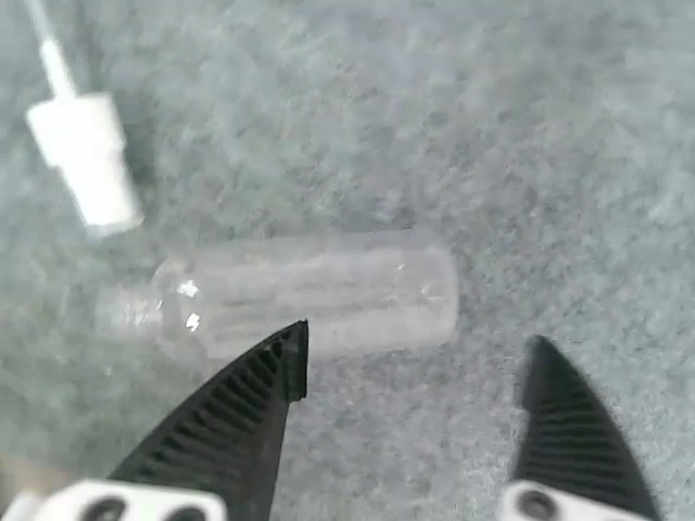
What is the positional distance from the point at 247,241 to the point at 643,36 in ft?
0.595

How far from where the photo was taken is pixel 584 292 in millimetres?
220

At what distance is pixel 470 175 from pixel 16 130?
16.1 cm

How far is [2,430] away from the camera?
0.177 meters

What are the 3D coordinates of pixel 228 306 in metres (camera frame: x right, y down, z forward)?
(-0.049, 0.017, 0.186)

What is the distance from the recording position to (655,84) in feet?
0.678

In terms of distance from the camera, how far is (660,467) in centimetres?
25.2

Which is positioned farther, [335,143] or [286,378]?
[335,143]

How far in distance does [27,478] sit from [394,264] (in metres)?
0.160

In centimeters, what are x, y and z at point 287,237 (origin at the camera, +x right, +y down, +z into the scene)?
(-2.7, -0.9, 18.5)

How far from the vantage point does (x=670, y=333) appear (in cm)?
23.5

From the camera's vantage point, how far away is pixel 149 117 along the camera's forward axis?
168 mm

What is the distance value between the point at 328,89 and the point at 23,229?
11.5cm

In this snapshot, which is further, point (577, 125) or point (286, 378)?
point (577, 125)

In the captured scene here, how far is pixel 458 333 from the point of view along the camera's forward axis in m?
0.210

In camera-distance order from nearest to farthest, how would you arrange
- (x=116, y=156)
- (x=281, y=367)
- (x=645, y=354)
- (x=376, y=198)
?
(x=281, y=367) < (x=116, y=156) < (x=376, y=198) < (x=645, y=354)

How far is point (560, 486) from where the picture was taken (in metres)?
0.080

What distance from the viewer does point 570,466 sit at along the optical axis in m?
0.084

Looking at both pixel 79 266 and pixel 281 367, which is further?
pixel 79 266

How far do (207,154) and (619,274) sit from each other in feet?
0.600

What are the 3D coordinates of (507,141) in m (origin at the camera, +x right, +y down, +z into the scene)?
(0.060, -0.048, 0.197)

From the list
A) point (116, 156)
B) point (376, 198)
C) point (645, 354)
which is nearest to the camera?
point (116, 156)

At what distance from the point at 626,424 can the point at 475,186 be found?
0.478ft
